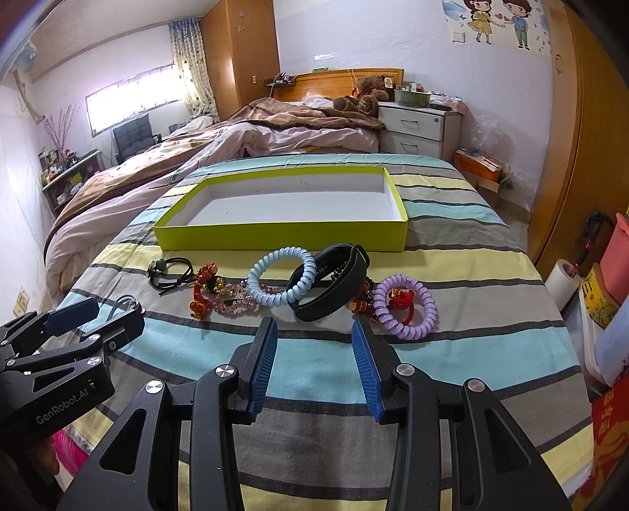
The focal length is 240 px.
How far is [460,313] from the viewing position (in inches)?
6.33

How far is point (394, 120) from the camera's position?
1.107 meters

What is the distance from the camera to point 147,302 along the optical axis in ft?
0.643

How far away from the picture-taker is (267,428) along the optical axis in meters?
0.112

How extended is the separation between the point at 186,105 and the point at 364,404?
3267 mm

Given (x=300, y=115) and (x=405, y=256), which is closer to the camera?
(x=405, y=256)

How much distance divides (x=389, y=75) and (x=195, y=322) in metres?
1.849

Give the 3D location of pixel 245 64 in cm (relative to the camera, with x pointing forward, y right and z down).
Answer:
(176.0, -67.5, -201.8)

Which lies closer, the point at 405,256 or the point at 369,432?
the point at 369,432

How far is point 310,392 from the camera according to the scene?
129mm

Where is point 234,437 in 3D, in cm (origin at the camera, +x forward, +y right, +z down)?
(10.7, -4.4, 9.9)

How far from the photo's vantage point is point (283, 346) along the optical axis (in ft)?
0.513

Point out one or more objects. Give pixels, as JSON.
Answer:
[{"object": "black wristband", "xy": [334, 283]}, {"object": "light blue coil band", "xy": [280, 281]}, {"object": "purple coil band", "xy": [405, 306]}]

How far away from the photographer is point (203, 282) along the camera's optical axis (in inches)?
7.49

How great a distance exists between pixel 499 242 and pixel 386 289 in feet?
0.576

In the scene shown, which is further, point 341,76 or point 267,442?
point 341,76

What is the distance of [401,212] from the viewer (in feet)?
0.736

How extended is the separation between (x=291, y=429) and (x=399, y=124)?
4.594 feet
